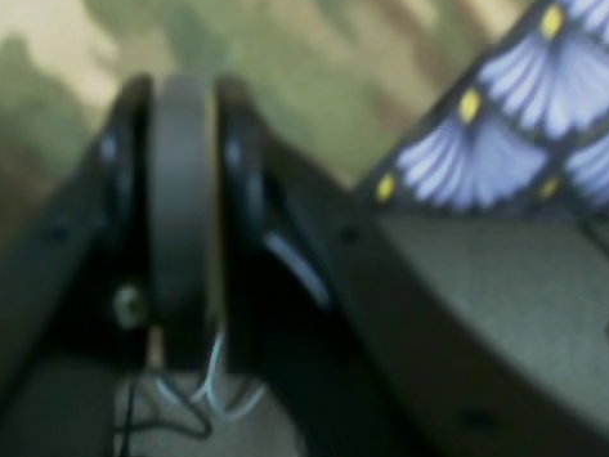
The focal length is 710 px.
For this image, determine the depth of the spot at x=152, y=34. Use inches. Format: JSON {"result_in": 6.4}
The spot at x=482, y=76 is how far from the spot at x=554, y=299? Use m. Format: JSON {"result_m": 0.793}
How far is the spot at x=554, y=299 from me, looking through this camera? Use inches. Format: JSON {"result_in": 35.9}
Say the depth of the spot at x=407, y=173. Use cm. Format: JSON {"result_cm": 17.0}
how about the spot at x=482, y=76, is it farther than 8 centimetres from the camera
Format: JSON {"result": true}
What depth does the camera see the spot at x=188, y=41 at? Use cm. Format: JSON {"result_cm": 16.3}
